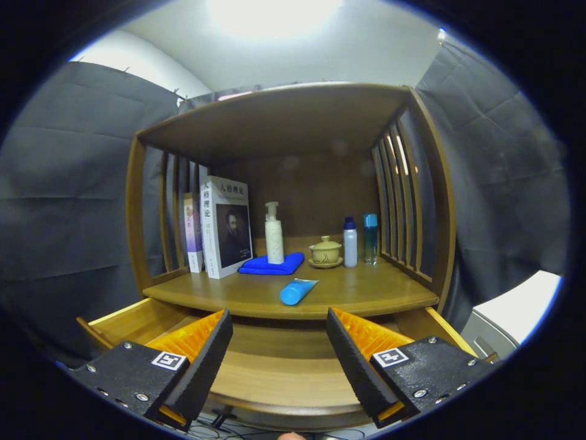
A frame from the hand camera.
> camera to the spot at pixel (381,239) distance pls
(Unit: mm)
That's 536 millimeters.
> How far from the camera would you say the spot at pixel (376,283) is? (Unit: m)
0.337 meters, roughly.
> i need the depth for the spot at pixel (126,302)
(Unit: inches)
24.2 inches from the camera.
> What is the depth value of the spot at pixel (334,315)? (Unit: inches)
Depth: 5.2 inches.
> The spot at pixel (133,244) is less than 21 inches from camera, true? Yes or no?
Yes.
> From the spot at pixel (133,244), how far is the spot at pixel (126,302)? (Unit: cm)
Roughly 68.1 centimeters in a straight line.
